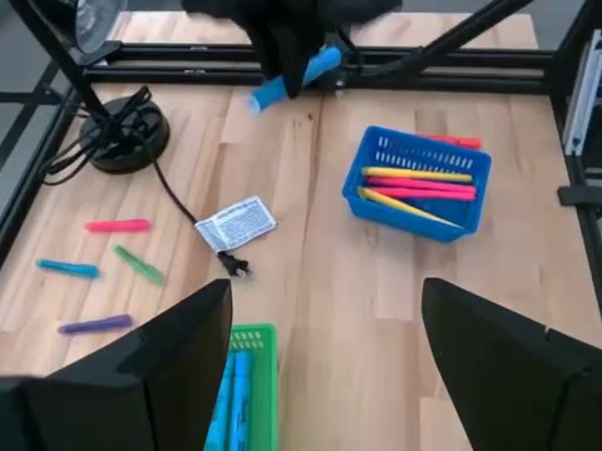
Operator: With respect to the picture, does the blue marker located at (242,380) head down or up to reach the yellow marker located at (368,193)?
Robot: up
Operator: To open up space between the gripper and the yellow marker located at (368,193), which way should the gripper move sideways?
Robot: left
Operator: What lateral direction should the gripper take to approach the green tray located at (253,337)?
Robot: left
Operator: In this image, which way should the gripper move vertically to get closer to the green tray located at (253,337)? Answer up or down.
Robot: down
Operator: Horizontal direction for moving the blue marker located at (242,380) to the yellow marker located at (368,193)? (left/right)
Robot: right
